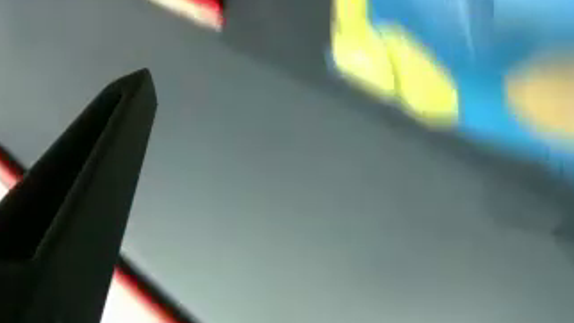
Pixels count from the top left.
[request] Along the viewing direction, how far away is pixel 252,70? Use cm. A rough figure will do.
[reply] About 32 centimeters.
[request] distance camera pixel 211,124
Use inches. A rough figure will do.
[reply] About 13 inches.
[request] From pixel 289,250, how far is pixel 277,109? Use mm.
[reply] About 73 millimeters.
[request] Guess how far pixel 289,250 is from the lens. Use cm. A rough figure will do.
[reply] About 28 centimeters.
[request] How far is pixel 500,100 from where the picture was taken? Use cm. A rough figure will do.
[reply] About 18 centimeters.
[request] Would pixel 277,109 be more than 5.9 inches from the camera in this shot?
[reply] Yes.
